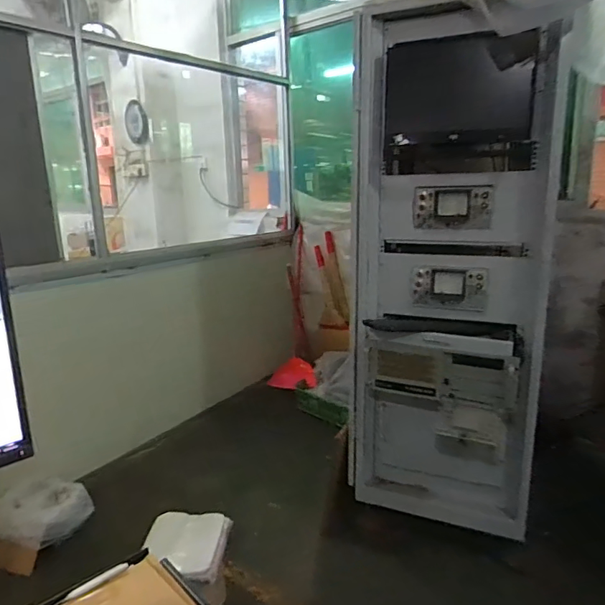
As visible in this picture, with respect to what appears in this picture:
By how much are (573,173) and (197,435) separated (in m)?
1.909

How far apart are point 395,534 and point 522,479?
551mm

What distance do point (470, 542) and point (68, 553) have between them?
158.1 centimetres

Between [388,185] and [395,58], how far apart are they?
0.507m

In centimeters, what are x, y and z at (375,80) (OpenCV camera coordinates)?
(22.4, -68.1, 146.6)

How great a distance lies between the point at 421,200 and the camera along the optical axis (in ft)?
5.172

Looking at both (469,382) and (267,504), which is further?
(267,504)

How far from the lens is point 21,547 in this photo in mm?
1886

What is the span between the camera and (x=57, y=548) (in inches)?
76.38

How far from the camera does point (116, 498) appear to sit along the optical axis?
206.7cm

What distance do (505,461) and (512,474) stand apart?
6.0 centimetres

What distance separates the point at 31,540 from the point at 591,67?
8.326 ft

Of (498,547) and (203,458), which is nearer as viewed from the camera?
(498,547)

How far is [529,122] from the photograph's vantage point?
1.307 m

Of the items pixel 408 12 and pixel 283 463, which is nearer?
pixel 408 12

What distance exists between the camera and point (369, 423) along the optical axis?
1755 millimetres

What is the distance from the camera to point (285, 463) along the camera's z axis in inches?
81.26

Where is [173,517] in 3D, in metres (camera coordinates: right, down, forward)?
(-0.482, 0.803, 1.800)

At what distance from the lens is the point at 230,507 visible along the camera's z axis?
6.756ft

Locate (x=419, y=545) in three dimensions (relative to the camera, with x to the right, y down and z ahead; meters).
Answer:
(0.429, 0.889, 1.779)

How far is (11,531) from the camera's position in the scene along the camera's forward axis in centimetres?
190.8

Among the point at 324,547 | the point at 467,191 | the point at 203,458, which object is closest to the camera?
the point at 467,191

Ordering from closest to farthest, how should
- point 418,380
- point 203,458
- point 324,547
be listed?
point 418,380 → point 324,547 → point 203,458
